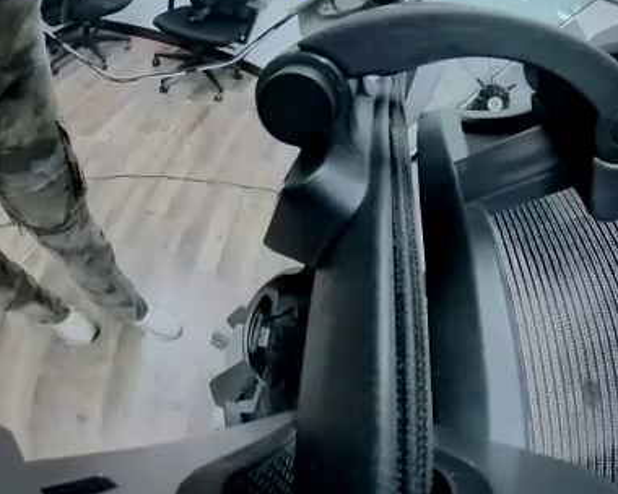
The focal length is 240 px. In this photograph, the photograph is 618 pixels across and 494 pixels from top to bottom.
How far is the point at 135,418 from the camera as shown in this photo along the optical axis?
2.224ft

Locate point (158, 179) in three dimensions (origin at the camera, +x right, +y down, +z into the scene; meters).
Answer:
(-0.770, -0.360, 1.186)

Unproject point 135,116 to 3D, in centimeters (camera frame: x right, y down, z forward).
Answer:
(-105.5, -81.8, 130.6)

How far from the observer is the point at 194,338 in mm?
921

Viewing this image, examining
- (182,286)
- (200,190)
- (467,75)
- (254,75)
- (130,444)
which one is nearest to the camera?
(130,444)

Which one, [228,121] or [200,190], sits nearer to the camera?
[200,190]

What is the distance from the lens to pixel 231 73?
1.881 metres

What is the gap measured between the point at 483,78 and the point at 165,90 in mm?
2358

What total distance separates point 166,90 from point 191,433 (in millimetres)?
1986

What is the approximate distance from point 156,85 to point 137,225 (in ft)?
3.840

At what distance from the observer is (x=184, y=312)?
95.6 cm

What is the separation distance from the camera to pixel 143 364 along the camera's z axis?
2.599 ft

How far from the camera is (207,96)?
1.632 metres

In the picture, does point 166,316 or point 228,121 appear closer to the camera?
point 166,316

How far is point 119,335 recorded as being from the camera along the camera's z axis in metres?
0.805

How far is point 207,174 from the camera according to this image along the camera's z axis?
4.347 ft

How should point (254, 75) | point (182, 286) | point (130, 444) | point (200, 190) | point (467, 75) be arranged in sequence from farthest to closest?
point (254, 75)
point (467, 75)
point (200, 190)
point (182, 286)
point (130, 444)

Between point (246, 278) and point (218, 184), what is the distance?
0.559 meters

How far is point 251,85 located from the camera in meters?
1.910

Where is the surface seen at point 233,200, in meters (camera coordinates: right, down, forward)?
(-0.403, -0.251, 1.313)

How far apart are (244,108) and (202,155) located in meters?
0.622

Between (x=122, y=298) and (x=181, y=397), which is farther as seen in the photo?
(x=181, y=397)

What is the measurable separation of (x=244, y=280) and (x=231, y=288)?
0.241ft
